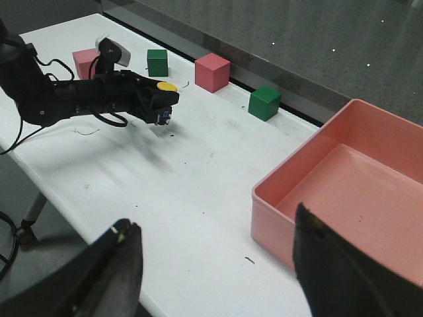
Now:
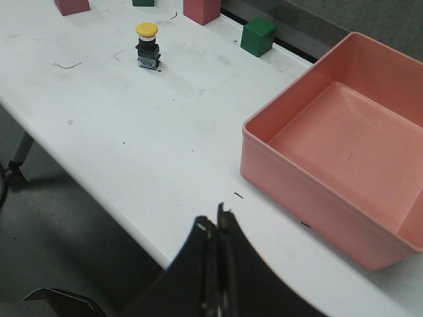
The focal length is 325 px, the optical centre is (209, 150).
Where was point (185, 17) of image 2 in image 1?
[196, 86]
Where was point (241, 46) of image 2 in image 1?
[249, 111]
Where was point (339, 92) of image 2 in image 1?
[345, 154]
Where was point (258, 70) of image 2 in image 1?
[266, 134]
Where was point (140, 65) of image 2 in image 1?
[154, 130]
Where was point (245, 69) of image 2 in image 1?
[253, 133]
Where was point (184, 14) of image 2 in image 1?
[195, 83]
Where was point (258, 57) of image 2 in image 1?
[265, 121]
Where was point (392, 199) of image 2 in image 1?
[407, 263]
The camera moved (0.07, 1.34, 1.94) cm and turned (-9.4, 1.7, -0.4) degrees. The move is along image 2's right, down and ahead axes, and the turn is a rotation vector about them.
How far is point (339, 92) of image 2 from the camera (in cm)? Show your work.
Match in image 1: (345, 154)
Lens distortion: small
Without the rotation = (345, 154) rotated by (9.4, -1.7, 0.4) degrees = (335, 101)
Disparity in y = 101 - 92 = 9 px, too small to triangulate
Depth ≈ 60.5 cm
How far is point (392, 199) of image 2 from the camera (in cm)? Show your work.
Match in image 1: (407, 263)
Lens distortion: small
Without the rotation = (407, 263) rotated by (9.4, -1.7, 0.4) degrees = (386, 206)
Disparity in y = 206 - 199 = 7 px, too small to triangulate
Depth ≈ 47.5 cm
